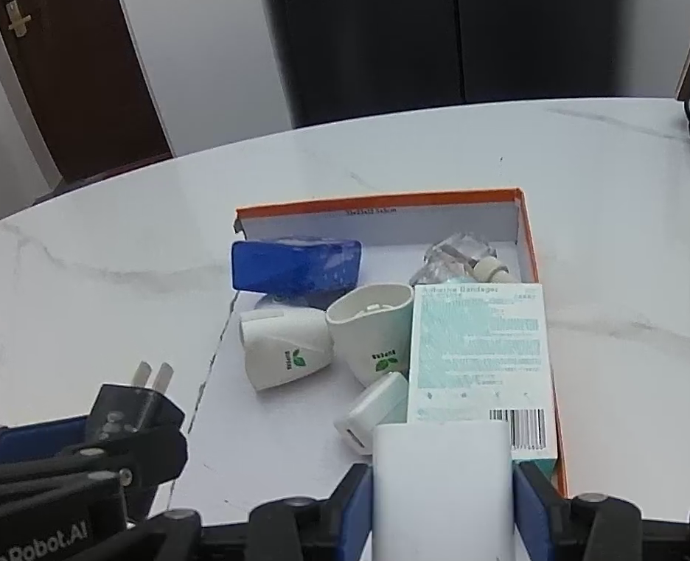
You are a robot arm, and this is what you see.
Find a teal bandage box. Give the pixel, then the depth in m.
[482, 354], 0.260 m
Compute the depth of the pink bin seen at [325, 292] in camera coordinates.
not found
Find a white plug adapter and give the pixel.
[443, 509]
